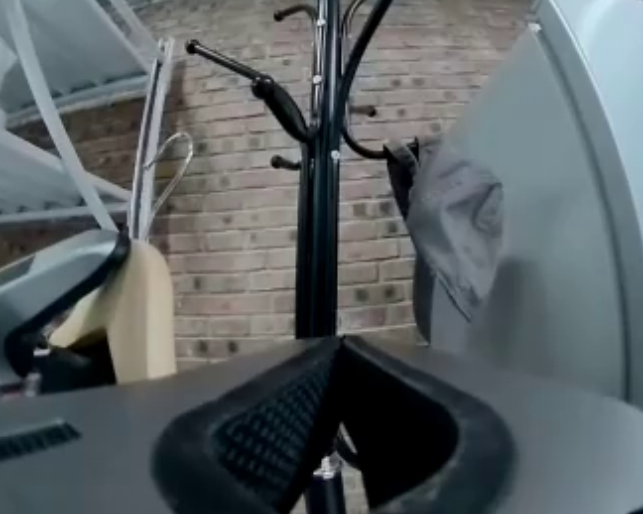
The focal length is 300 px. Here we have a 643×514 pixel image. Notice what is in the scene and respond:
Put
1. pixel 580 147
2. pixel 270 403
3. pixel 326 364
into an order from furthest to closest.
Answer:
pixel 580 147, pixel 326 364, pixel 270 403

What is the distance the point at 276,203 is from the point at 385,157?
56.4 cm

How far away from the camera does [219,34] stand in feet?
2.998

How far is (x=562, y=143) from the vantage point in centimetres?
27.9

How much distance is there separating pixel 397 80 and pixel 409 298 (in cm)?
70.2

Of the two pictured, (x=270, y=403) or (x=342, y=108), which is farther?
(x=342, y=108)

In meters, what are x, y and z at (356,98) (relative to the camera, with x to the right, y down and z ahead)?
(0.109, -0.505, 0.865)

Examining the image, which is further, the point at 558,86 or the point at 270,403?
the point at 558,86

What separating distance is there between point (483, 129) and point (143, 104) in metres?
1.096

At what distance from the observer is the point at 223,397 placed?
0.071 meters

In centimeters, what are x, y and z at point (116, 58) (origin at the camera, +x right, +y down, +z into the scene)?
(-66.7, -59.1, 71.5)

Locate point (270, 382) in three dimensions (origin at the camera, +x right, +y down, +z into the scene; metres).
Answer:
(-0.013, 0.033, 0.079)

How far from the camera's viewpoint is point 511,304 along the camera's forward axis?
0.431 meters

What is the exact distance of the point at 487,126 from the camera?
441 mm

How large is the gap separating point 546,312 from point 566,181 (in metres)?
0.175

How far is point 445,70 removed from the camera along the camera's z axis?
2.801 feet

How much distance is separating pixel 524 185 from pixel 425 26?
90.5cm

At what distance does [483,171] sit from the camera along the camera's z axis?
283 mm

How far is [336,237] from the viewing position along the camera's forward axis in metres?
0.347

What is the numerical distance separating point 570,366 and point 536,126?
31.3 cm

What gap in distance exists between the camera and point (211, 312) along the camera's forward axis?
33.77 inches

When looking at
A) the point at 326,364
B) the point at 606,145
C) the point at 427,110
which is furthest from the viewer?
the point at 427,110

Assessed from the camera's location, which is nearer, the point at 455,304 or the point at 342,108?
the point at 455,304
